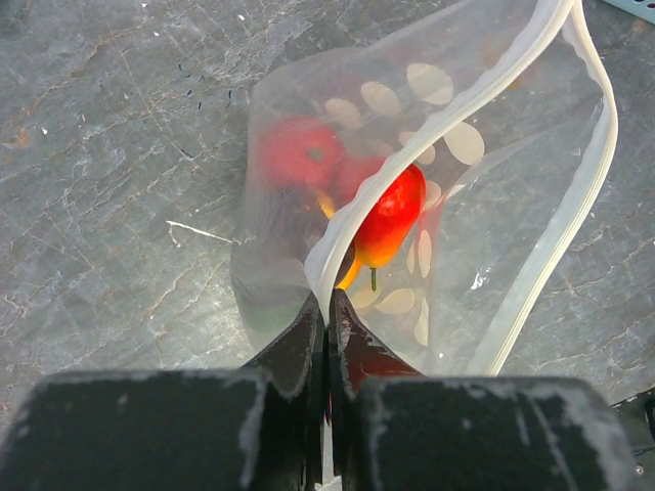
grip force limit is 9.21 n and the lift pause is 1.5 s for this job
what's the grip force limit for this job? the grip force limit is 9.21 n.
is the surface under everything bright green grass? no, it's a grey, marbled-looking surface
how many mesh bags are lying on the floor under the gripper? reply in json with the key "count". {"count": 1}
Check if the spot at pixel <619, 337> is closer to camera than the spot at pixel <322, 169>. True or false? False
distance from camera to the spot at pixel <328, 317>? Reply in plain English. 4.5 inches.
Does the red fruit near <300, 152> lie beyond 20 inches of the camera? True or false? False
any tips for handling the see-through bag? grip the rim gently, it's thin and floppy
